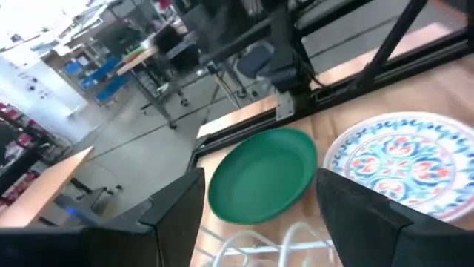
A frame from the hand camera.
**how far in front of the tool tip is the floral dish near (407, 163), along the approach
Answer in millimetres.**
roughly 253 mm

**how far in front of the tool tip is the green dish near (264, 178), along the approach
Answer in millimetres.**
roughly 373 mm

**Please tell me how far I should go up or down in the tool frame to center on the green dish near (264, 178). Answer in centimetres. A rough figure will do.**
down by 22 cm

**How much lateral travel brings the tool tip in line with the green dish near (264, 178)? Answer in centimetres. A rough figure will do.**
right by 4 cm

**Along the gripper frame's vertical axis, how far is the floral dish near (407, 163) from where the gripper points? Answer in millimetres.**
down by 119 mm

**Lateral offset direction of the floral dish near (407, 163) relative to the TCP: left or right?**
right

